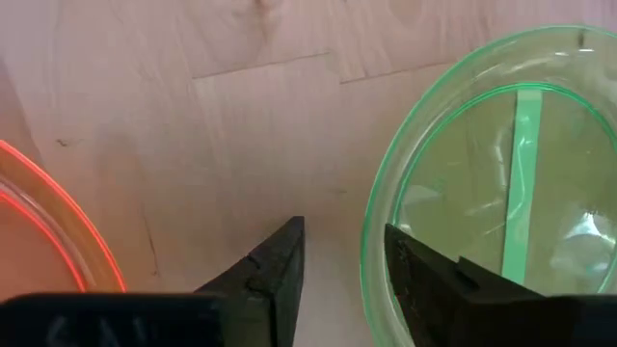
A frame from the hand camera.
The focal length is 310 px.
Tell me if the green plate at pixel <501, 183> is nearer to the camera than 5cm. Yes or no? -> No.
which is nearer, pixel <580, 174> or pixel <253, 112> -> Pixel <253, 112>.
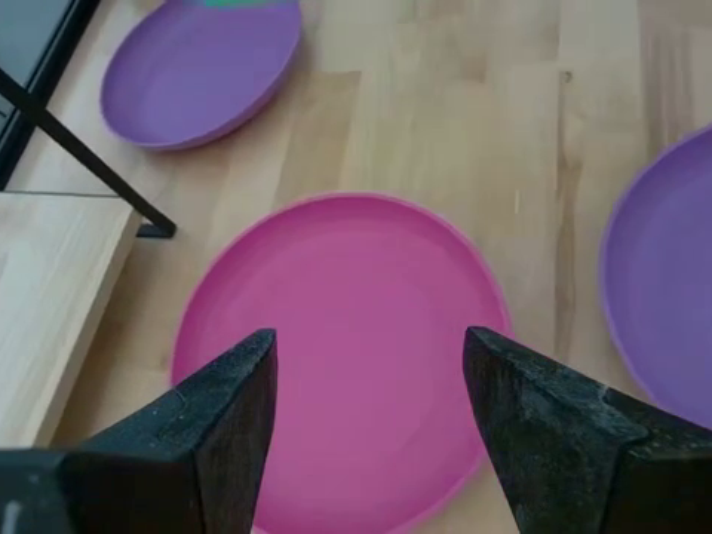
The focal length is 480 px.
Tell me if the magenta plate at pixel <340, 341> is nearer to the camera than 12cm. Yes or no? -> No.
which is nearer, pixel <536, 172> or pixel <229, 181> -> Pixel <536, 172>.
